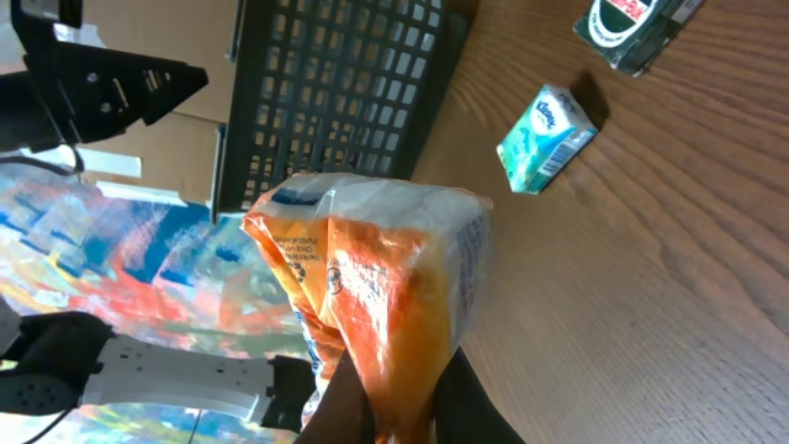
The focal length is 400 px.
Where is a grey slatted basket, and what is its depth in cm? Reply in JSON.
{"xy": [347, 62], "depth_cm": 49.8}
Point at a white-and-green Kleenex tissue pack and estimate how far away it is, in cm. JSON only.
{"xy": [555, 130], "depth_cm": 29.2}
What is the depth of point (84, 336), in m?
0.440
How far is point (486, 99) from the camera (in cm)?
45.1
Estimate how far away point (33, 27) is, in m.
0.286
